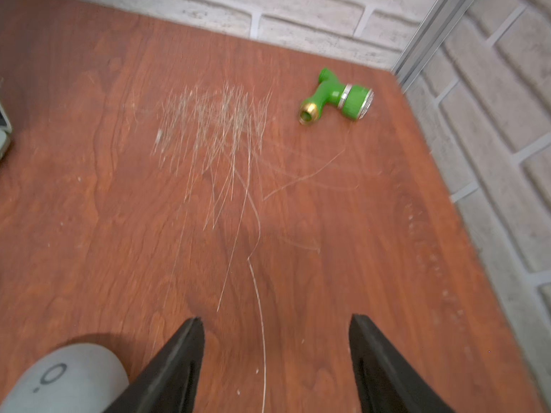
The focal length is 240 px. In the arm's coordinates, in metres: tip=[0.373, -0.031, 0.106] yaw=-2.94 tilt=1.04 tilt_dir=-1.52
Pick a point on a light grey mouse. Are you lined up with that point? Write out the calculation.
Light grey mouse: at (76, 379)
Going straight down, the gripper lands at: (245, 342)
Gap right in the image ≈ -0.090 m
Gap up in the image ≈ -0.018 m
Image right, in the arm's axes = (cos(yaw), sin(yaw)) = (cos(-2.94), sin(-2.94)) = (-0.980, -0.200)
Image up, in the arm's axes = (-sin(yaw), cos(yaw)) = (0.200, -0.980)
Move = gap right · image right + gap up · image up = -0.090 · (-0.980, -0.200) + (-0.018) · (0.200, -0.980) = (0.085, 0.036) m
Goal = tip + move = (0.373, -0.031) + (0.085, 0.036) = (0.458, 0.005) m
Distance to move = √(0.085² + 0.036²) = 0.092 m
Lined up (within 0.02 m)? 0.092 ≥ 0.02, so no
